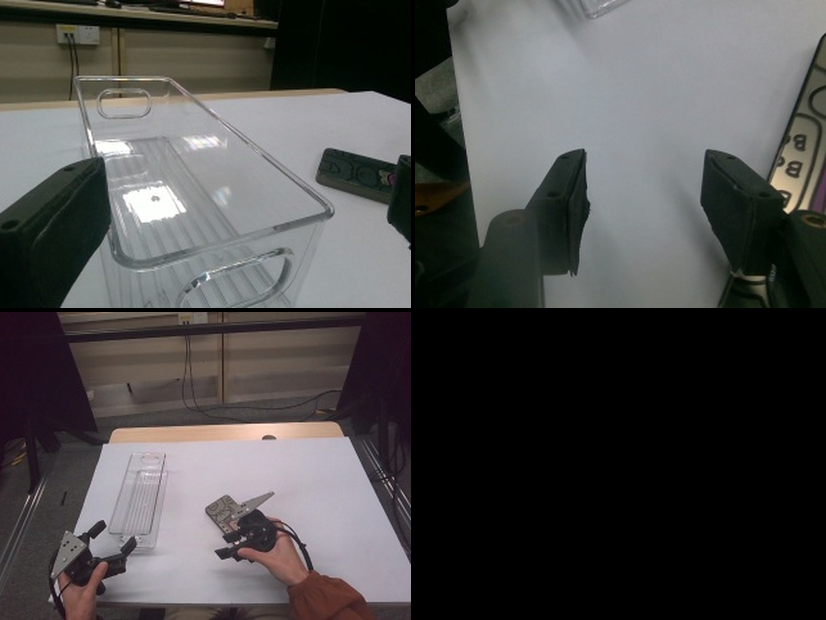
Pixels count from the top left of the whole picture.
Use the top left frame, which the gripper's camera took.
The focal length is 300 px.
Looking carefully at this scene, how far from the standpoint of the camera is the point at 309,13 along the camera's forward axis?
1442mm

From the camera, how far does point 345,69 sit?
1.53 meters

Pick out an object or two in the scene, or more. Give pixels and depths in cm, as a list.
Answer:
- bin (203, 191): 27.0 cm
- tablet (357, 173): 30.5 cm

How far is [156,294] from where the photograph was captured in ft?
0.36

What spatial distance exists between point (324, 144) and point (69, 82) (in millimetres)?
1322

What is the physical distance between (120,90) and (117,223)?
15.1cm

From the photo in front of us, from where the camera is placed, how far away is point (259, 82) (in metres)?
2.02

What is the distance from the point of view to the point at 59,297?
0.07 meters

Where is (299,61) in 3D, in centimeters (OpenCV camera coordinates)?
(49.6, -48.8, 154.8)

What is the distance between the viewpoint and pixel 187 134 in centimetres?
29.8

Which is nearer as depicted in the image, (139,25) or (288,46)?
(139,25)

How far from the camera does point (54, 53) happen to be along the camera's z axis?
132.5 centimetres

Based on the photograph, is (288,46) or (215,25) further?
(288,46)

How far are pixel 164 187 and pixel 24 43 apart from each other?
1.31 m

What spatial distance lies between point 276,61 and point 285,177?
57.73 inches

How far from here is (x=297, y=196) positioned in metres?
0.16

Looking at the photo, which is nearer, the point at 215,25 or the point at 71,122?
the point at 71,122

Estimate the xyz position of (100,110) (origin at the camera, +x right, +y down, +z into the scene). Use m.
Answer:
(-0.112, -0.047, 0.325)
